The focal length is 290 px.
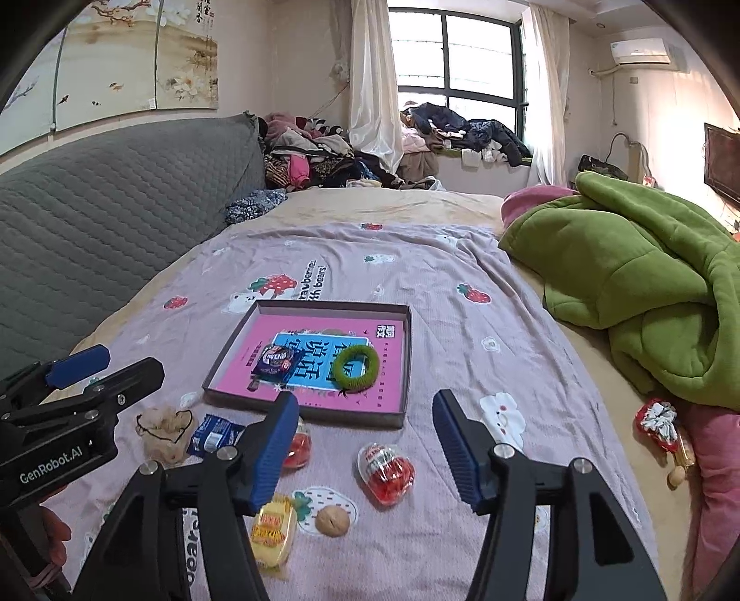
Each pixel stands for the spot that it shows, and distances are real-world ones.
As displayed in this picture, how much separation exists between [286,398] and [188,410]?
340mm

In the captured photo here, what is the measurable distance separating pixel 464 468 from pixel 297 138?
2.039m

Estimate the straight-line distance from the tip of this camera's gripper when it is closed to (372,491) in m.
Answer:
0.189

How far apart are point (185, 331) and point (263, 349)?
0.679 ft

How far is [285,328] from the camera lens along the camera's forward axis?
506mm

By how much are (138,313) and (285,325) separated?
0.452 m

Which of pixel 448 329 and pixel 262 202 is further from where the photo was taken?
pixel 262 202

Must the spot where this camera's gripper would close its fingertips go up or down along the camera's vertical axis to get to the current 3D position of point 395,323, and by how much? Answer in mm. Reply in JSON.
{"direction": "up", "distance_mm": 36}

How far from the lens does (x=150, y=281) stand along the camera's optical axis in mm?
735

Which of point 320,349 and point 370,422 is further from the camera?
point 320,349

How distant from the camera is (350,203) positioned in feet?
4.110

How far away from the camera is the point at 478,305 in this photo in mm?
535

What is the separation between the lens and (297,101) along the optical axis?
1.968 meters

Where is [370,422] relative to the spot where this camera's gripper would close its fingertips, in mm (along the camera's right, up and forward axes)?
(3, -90, 217)

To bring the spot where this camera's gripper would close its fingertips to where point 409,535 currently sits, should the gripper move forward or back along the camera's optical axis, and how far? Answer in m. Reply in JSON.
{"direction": "forward", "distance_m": 0.099}

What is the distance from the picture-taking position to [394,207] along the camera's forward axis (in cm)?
114.6

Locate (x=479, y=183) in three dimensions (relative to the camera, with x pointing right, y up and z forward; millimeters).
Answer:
(1093, 1366, 2375)

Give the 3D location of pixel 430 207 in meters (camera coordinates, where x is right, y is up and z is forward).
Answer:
(0.277, 0.509, 1.152)

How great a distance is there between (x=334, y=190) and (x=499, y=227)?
960 mm

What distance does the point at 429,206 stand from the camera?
1.166 metres

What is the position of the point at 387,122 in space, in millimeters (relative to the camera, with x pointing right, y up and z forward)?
(167, 1677, 1932)

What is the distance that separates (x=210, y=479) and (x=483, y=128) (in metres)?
3.064

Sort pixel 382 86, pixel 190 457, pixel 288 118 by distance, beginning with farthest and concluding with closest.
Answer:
pixel 382 86, pixel 288 118, pixel 190 457

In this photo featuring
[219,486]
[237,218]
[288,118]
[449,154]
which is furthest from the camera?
[449,154]

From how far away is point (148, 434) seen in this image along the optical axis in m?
0.248

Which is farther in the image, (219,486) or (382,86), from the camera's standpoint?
(382,86)

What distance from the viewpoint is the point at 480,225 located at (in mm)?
959
